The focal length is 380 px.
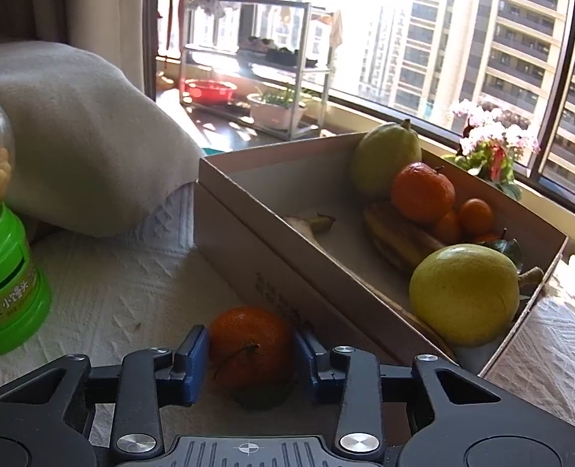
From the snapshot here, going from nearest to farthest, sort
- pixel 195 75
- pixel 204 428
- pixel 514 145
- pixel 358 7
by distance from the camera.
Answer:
pixel 204 428, pixel 514 145, pixel 358 7, pixel 195 75

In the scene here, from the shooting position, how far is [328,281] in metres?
0.162

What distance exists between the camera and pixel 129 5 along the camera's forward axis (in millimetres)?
358

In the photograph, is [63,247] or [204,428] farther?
[63,247]

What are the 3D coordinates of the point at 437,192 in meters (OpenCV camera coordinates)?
(0.109, -0.030, 0.258)

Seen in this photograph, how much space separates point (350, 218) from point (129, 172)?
0.184 metres

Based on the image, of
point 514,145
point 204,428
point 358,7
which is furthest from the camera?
point 358,7

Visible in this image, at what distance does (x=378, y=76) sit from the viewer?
2036mm

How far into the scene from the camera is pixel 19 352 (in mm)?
160

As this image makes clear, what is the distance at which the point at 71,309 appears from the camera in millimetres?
195

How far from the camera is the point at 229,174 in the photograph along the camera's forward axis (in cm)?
24.8

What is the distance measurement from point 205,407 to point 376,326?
0.089m

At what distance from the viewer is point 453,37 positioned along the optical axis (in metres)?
1.713

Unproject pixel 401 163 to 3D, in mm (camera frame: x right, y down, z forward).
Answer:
(92, -56, 292)

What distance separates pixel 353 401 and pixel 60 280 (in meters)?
0.210

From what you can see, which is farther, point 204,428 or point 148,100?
point 148,100

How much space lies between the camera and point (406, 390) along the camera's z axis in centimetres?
9.0

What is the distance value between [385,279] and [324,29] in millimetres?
1953

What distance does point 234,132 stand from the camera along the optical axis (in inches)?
80.40

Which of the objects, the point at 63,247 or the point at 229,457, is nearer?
the point at 229,457

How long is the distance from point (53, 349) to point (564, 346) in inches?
13.79

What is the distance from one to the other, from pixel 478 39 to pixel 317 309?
6.802 ft

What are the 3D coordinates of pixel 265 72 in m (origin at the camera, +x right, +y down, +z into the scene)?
(-0.106, -0.914, 2.007)
